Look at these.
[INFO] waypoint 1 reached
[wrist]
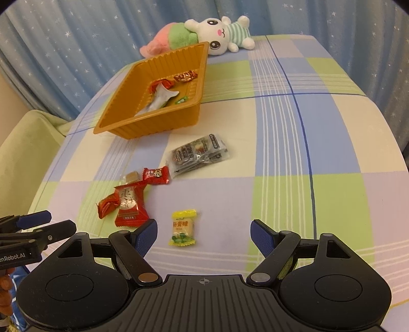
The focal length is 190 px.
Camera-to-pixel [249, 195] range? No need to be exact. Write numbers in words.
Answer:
Twenty-two centimetres
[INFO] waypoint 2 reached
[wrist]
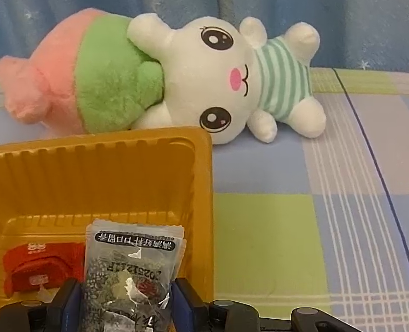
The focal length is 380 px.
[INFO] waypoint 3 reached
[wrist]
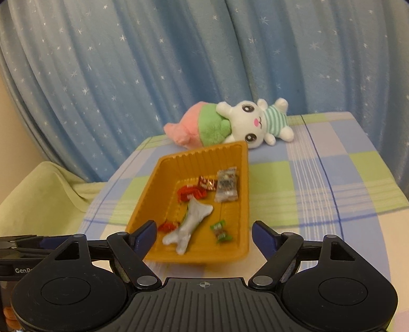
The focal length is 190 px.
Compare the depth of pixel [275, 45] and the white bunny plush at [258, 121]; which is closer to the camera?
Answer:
The white bunny plush at [258, 121]
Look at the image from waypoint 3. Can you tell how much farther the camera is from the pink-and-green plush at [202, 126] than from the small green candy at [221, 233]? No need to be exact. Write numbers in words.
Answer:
Seventeen centimetres
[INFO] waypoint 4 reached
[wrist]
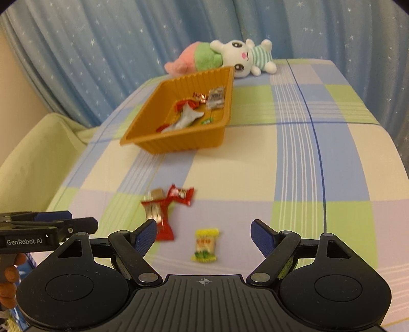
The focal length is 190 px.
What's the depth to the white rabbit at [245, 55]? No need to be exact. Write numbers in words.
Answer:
Forty-six centimetres
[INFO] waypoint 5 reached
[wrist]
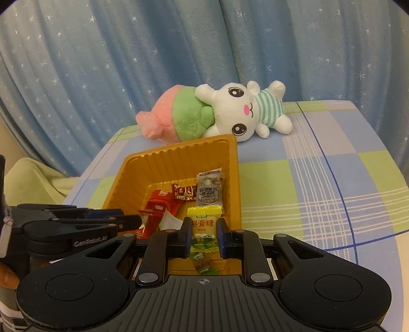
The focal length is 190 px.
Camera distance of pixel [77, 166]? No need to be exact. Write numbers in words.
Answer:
One hundred centimetres
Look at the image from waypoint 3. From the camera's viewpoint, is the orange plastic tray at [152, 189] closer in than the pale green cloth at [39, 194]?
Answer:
Yes
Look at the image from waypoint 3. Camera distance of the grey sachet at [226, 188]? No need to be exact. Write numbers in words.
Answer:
Thirty-eight centimetres
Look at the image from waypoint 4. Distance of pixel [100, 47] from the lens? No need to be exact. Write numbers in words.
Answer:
Seventy-one centimetres
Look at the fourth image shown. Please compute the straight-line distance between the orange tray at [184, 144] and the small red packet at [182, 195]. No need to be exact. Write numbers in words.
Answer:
Ten centimetres
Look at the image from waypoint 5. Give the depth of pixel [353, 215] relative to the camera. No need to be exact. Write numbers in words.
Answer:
Twenty-one centimetres
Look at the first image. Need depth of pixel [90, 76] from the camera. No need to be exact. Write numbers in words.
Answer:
Eighty-one centimetres
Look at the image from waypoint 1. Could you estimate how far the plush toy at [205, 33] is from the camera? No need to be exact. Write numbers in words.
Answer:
Forty-two centimetres
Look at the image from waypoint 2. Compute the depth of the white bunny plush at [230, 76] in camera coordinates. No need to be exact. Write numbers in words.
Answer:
Thirty-four centimetres
